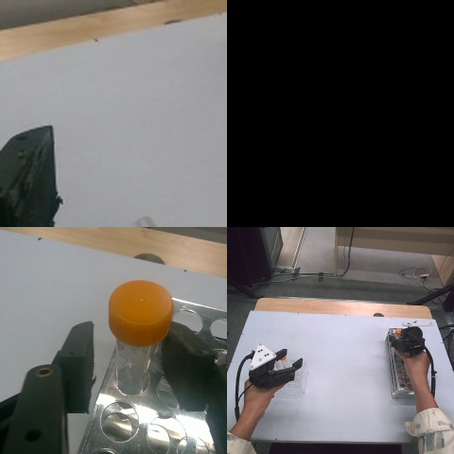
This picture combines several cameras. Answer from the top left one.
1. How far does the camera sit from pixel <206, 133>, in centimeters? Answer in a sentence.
Pixel <206, 133> lies at roughly 33.7 centimeters from the camera.
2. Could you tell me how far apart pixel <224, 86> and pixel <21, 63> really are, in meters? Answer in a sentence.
Pixel <21, 63> lies at a distance from pixel <224, 86> of about 0.212 meters.
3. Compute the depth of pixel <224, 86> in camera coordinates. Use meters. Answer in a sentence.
The range from the camera to pixel <224, 86> is 0.397 meters.
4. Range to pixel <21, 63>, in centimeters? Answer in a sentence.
The depth of pixel <21, 63> is 40.2 centimeters.
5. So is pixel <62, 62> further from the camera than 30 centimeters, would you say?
yes
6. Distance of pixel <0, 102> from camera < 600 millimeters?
yes
